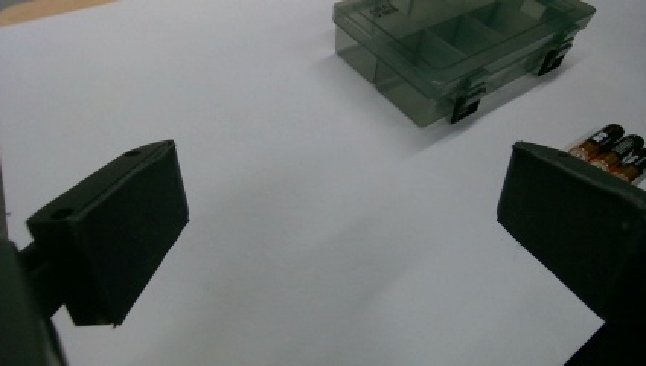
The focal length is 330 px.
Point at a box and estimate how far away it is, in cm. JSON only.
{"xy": [438, 51], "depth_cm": 27.0}
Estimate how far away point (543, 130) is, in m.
0.272
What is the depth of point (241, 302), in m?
0.185
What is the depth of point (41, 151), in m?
0.243
